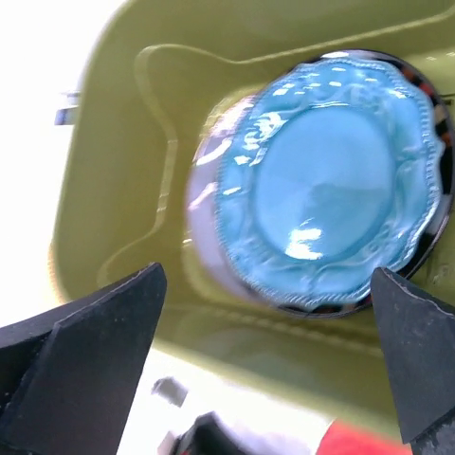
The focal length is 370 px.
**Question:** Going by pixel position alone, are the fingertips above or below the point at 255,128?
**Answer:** below

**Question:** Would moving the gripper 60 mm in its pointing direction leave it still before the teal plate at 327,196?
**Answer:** yes

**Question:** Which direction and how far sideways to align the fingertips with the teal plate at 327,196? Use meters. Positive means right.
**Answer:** +0.041

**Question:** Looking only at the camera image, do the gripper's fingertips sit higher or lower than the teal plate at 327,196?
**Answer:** lower

